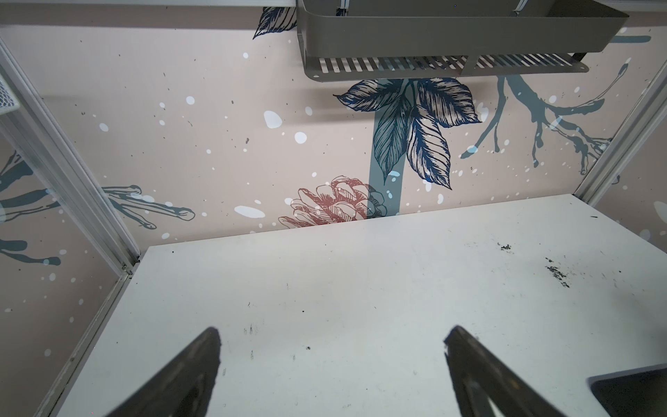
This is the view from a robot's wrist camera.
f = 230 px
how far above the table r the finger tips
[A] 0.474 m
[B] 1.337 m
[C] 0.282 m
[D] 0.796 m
[C] 0.282 m
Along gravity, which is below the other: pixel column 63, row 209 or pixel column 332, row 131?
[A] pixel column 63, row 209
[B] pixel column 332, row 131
[A] pixel column 63, row 209
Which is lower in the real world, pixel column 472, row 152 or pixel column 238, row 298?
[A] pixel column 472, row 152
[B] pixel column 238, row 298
[B] pixel column 238, row 298
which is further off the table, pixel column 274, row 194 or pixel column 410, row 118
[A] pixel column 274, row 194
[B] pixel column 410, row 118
[B] pixel column 410, row 118
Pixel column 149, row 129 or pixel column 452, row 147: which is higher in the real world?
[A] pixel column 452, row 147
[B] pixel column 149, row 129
[B] pixel column 149, row 129
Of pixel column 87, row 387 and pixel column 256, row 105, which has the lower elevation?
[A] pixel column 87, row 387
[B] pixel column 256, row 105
[A] pixel column 87, row 387
